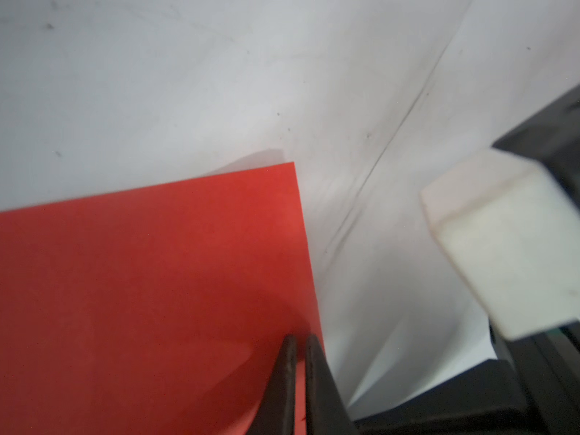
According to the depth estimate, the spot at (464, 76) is 5 inches from the camera.
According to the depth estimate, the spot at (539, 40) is 5 inches from the camera.
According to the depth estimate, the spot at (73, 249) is 3 inches from the camera.
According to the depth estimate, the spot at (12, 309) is 3 inches from the camera.
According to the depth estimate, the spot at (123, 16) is 3 inches from the camera.
